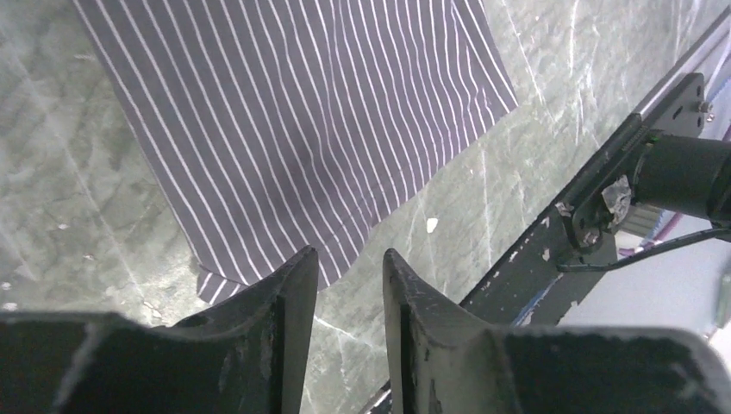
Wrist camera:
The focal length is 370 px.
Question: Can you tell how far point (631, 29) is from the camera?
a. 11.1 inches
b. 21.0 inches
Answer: a.

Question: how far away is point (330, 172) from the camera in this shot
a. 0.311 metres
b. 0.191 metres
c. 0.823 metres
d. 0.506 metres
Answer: b.

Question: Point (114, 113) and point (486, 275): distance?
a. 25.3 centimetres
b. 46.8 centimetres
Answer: a.

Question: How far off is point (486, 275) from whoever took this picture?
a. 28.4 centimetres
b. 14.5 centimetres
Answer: a.

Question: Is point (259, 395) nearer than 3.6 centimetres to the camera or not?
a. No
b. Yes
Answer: a.

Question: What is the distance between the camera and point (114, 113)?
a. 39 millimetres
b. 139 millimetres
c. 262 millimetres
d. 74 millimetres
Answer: b.

